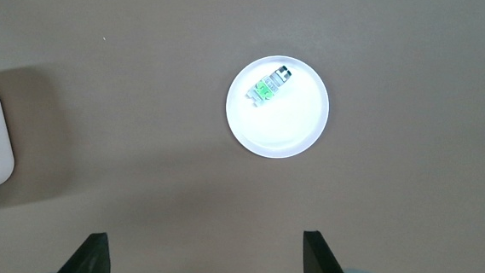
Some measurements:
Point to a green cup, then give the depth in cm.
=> I don't see the green cup anywhere in the frame.
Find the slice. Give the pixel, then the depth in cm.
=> I can't tell, because I don't see any slice.
